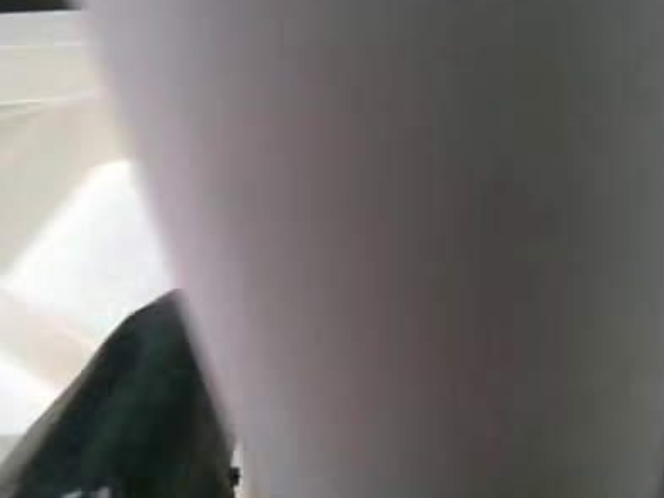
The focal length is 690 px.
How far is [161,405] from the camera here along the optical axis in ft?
0.218

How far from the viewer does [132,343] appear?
2.81 inches

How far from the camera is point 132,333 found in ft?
0.240

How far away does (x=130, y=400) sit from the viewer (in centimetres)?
6.6
